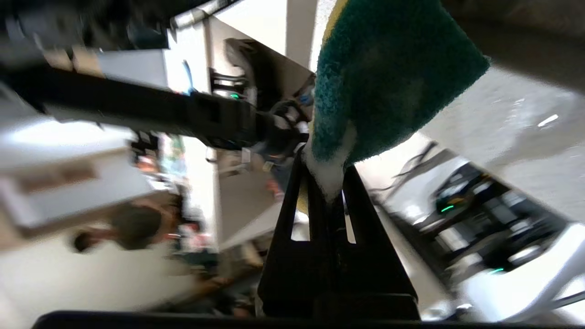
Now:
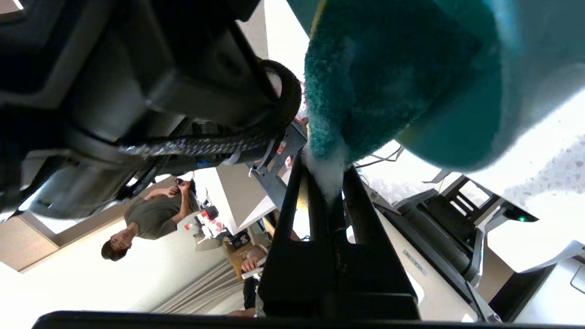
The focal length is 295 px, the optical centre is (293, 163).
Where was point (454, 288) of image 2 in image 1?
[437, 278]
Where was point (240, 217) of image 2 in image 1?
[229, 232]
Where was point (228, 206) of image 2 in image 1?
[219, 221]
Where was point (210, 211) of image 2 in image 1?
[197, 224]
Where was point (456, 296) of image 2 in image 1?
[438, 284]
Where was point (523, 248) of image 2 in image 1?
[497, 300]
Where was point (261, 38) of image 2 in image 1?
[311, 50]
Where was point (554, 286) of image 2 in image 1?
out of view
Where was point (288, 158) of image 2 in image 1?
hidden
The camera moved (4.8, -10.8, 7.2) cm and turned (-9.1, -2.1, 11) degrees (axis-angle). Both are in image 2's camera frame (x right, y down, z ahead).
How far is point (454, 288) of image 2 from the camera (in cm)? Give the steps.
In image 1: (437, 278)
Lens distortion: small
Without the rotation = (437, 278) rotated by (9.1, 2.1, -11) degrees = (459, 199)
Parallax in y = 199 - 288 = -89 px
Pixels from centre = 199 - 163 = 36 px
Depth = (focal length · move down - pixels from centre · move ahead) / parallax = (295 · (-10.8) - 36 · 7.2) / (-89) = (-3186 - 259.2) / (-89) = -3445.2 / (-89) = 38.7 cm
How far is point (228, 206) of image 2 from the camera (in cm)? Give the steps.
In image 1: (219, 221)
Lens distortion: small
Without the rotation = (219, 221) rotated by (9.1, 2.1, -11) degrees = (239, 185)
Parallax in y = 185 - 206 = -21 px
Pixels from centre = 185 - 163 = 22 px
Depth = (focal length · move down - pixels from centre · move ahead) / parallax = (295 · (-10.8) - 22 · 7.2) / (-21) = (-3186 - 158.4) / (-21) = -3344.4 / (-21) = 159.3 cm
